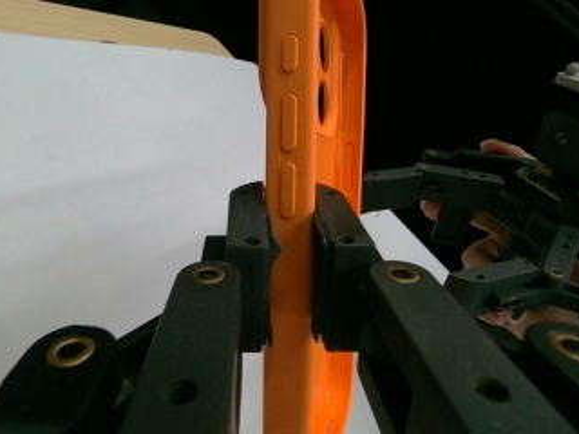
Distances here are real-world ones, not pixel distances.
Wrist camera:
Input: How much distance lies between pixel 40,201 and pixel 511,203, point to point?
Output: Estimated: 288 mm.
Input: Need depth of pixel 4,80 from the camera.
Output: Estimated at 288 mm.
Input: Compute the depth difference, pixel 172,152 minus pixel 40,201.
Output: Roughly 116 mm farther from the camera.
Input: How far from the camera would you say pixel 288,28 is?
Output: 89 mm or so.
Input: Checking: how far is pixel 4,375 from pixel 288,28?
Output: Roughly 202 mm.
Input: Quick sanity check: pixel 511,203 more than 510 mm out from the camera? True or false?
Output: false
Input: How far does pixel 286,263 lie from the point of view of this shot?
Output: Estimated at 98 mm.
